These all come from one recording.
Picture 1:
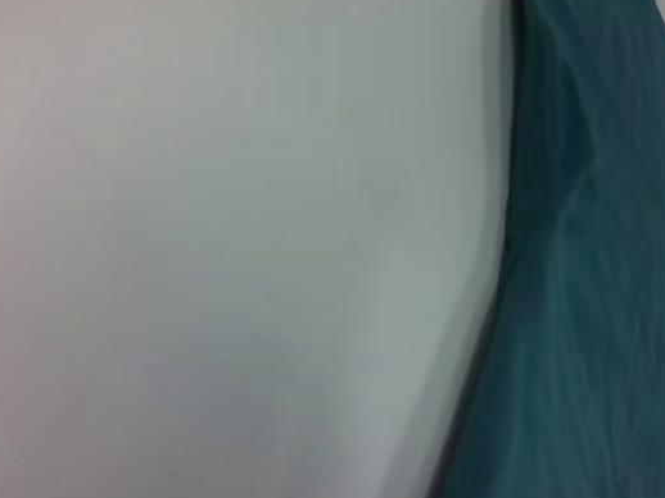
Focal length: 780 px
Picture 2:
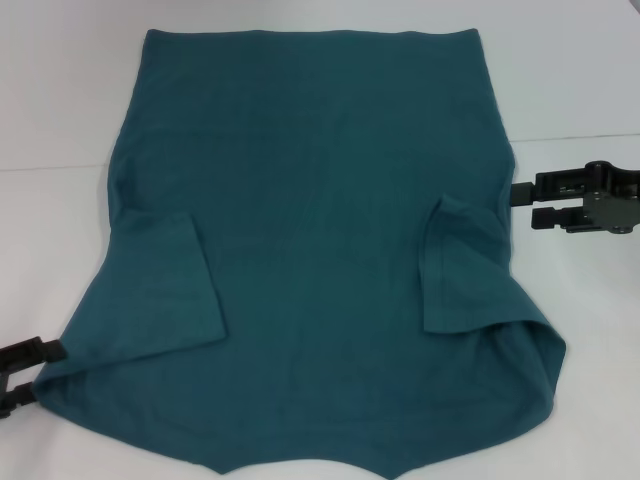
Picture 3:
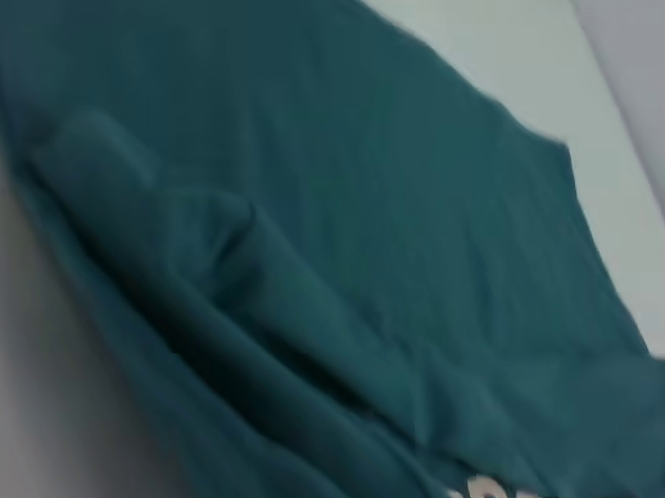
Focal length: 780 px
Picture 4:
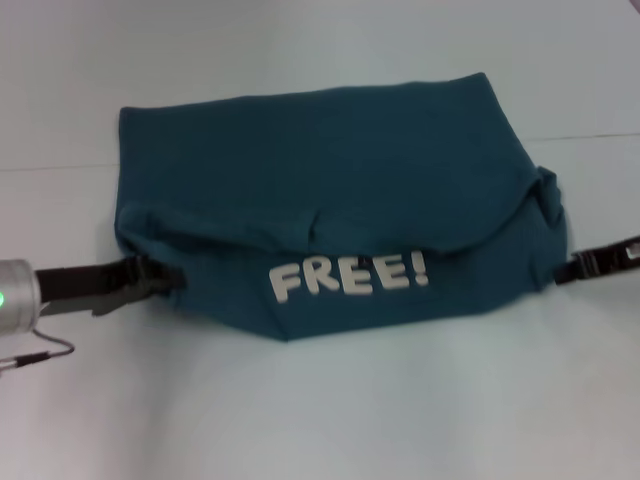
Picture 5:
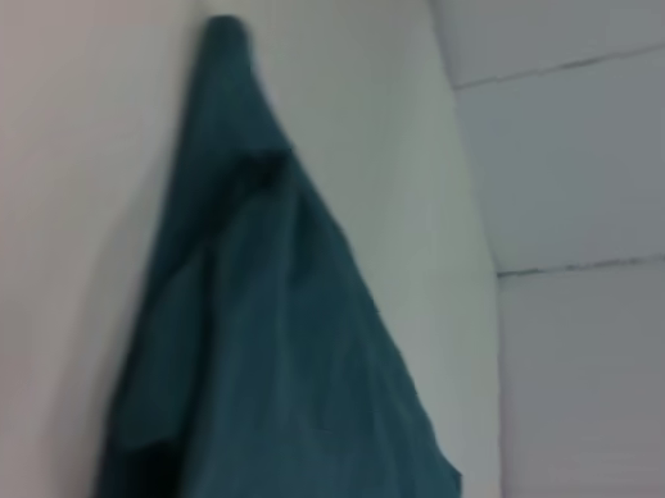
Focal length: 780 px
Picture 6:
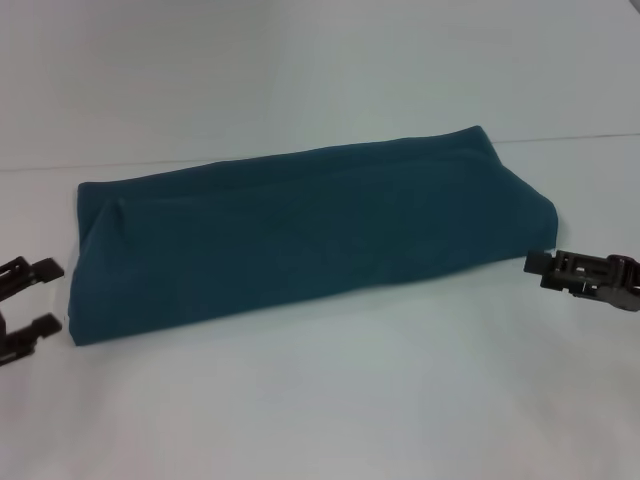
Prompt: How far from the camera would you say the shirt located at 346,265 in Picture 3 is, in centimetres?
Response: ~34.0cm

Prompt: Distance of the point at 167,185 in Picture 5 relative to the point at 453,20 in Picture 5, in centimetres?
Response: ~77.0cm

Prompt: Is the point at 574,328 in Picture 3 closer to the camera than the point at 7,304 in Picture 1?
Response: no

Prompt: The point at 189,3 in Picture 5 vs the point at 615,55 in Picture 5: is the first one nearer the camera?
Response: yes

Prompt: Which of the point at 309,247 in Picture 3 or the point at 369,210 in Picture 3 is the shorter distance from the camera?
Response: the point at 309,247 in Picture 3

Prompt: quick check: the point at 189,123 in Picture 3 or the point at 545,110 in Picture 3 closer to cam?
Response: the point at 189,123 in Picture 3

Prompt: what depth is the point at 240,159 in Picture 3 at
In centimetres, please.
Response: ~31.6cm

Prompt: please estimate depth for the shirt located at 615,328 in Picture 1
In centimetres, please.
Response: ~37.5cm

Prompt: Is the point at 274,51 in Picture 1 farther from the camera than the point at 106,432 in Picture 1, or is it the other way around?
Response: the point at 274,51 in Picture 1

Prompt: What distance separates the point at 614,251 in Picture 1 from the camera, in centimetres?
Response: ~40.9cm

